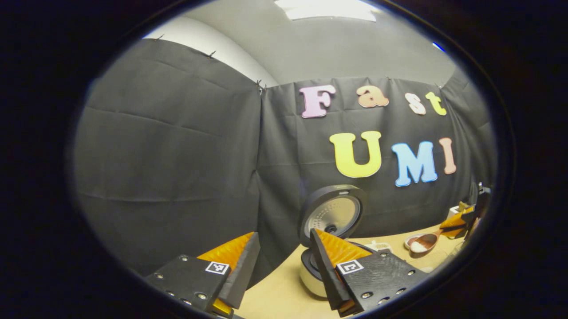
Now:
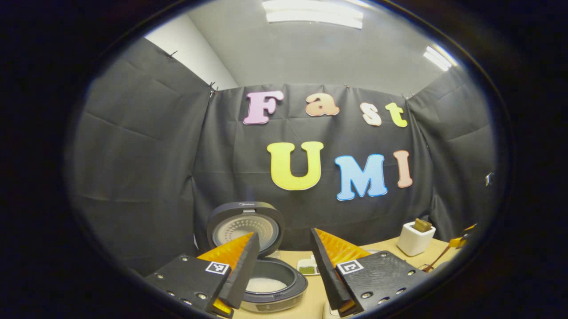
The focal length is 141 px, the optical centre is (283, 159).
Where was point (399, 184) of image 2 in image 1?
[446, 170]
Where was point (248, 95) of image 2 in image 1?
[301, 90]
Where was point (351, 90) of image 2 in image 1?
[393, 81]
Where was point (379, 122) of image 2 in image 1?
[423, 111]
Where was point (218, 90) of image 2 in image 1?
[266, 87]
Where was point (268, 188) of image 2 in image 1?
[333, 177]
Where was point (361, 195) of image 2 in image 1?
[416, 180]
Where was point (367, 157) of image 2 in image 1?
[419, 144]
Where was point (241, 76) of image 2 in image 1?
[279, 74]
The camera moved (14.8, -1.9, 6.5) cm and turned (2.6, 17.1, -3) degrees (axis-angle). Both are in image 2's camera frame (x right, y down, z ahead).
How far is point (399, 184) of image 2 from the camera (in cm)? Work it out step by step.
Match in image 1: (446, 170)
Lens distortion: too large to triangulate
Depth ≈ 74.3 cm
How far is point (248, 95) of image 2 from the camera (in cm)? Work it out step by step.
Match in image 1: (301, 90)
Lens distortion: too large to triangulate
Depth ≈ 106.3 cm
